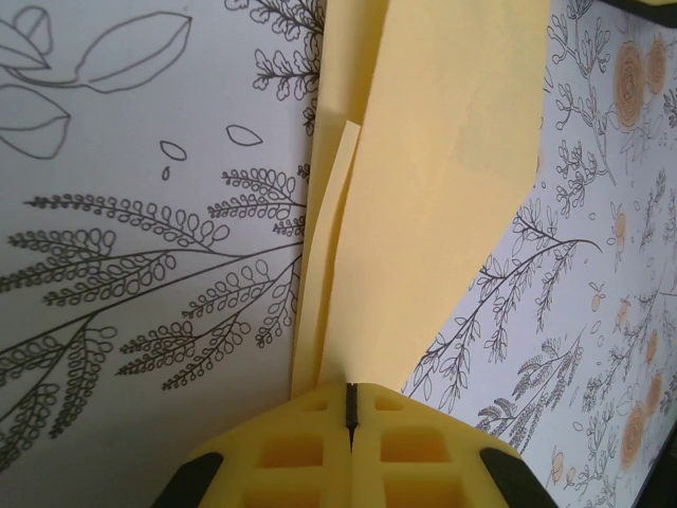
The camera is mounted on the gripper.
Along the camera's viewing axis, the spot at pixel column 115, row 442 is 67 millimetres out.
Along the camera's viewing axis, the spot at pixel column 373, row 162 is 94 millimetres out.
Along the camera's viewing axis, the spot at pixel column 599, row 85 is 170 millimetres out.
Along the camera's viewing axis, the spot at pixel column 463, row 280 is 123 millimetres out.
Along the camera's viewing axis, the spot at pixel column 502, row 402 is 145 millimetres out.
Along the camera's viewing axis, the spot at pixel column 230, row 359 is 78 millimetres out.
